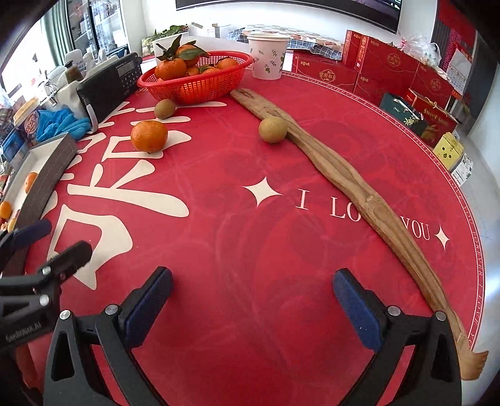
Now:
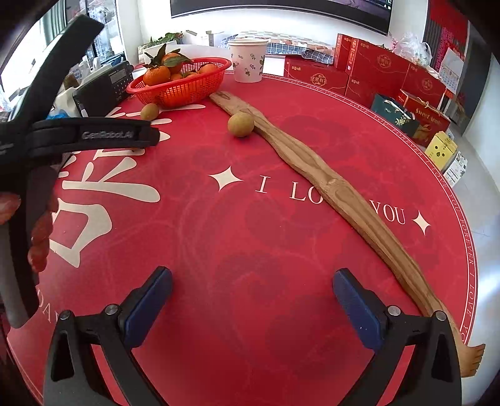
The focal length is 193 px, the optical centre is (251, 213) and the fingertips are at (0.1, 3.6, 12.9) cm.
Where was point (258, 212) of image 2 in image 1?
[301, 231]
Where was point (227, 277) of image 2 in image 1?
[275, 302]
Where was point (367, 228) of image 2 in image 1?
[401, 247]
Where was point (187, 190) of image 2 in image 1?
[221, 203]
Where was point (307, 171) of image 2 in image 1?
[346, 186]
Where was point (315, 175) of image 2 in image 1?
[353, 190]
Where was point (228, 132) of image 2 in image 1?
[258, 136]
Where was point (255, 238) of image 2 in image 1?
[300, 259]
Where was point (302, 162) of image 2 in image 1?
[340, 175]
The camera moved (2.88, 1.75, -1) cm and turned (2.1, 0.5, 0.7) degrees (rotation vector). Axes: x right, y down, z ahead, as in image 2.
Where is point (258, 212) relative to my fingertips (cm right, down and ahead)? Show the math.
In image 1: (301, 231)
Lens distortion: small
With the camera's turn undone = (301, 231) rotated by (-2.1, -0.5, -0.7) degrees = (300, 238)
Parallax in x = 300 - 258 = 42 px
Pixels from centre = 300 - 251 = 49 px
Depth = (focal length * move right - pixels from centre * move ahead) / parallax = (193 * 2.88 - 49 * (-1)) / 42 = (555.84 - (-49)) / 42 = 604.84 / 42 = 14.4 cm
Right of the camera = (x - centre x) * depth / focal length = (258 - 251) * 14.4 / 193 = 0.5 cm
Down from the camera = (y - centre y) * depth / focal length = (212 - 213) * 14.4 / 193 = -0.1 cm
From the fingertips = (right, down, depth) - fingertips = (0.5, -0.1, 14.4) - (0.1, 3.6, 12.9) = (0.4, -3.7, 1.5) cm
Between the fingers? no
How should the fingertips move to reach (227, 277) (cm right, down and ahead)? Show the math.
In image 1: (275, 302)
Lens distortion: small
With the camera's turn undone = (275, 302) rotated by (-2.1, -0.5, -0.7) degrees = (275, 310)
Parallax in x = 275 - 227 = 48 px
Pixels from centre = 275 - 251 = 24 px
Depth = (focal length * move right - pixels from centre * move ahead) / parallax = (193 * 2.88 - 24 * (-1)) / 48 = (555.84 - (-24)) / 48 = 579.84 / 48 = 12.1 cm
Right of the camera: about -1.6 cm
Down from the camera: about 4.2 cm
From the fingertips = (right, down, depth) - fingertips = (-1.6, 4.2, 12.1) - (0.1, 3.6, 12.9) = (-1.7, 0.6, -0.8) cm
Between the fingers? yes
